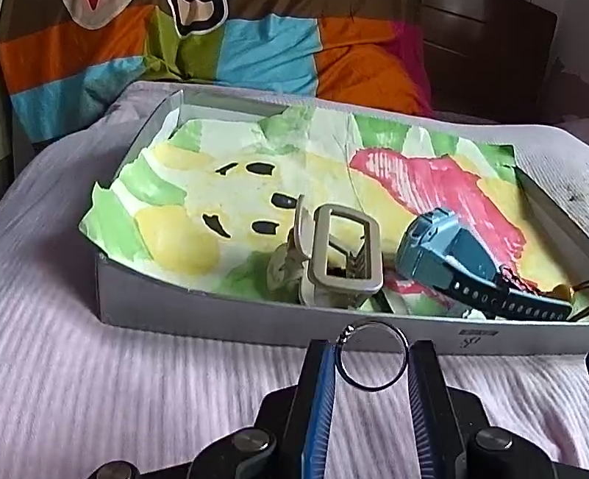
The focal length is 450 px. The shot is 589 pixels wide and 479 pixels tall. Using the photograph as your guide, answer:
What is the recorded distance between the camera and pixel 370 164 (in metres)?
0.386

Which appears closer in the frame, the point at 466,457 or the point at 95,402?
the point at 466,457

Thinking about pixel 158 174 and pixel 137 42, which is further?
pixel 137 42

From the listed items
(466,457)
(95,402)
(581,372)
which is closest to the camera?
(466,457)

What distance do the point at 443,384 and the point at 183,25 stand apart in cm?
128.1

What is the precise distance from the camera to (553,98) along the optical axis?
1544 millimetres

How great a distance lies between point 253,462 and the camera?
7.5 centimetres

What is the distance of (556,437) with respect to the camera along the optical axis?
0.181 meters

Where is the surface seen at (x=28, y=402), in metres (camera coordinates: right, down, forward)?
(-0.096, 0.055, 0.132)

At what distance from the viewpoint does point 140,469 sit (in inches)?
5.12

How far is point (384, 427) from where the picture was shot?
174mm

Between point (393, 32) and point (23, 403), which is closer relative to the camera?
point (23, 403)

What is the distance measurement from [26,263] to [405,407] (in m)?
0.190

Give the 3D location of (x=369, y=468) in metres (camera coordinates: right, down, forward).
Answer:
(0.026, 0.088, 0.156)

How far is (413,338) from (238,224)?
0.425 ft

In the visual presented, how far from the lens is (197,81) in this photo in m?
1.105

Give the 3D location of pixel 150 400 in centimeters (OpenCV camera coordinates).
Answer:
(-5.6, 5.9, 15.7)

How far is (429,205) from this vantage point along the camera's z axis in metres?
0.365

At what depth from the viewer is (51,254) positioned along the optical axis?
20.3 cm

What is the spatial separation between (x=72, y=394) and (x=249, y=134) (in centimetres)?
27.9

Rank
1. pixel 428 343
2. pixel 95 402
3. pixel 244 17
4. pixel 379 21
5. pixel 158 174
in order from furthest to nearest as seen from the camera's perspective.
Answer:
pixel 379 21, pixel 244 17, pixel 158 174, pixel 95 402, pixel 428 343

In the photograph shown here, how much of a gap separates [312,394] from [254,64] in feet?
3.786

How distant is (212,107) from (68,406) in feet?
0.979
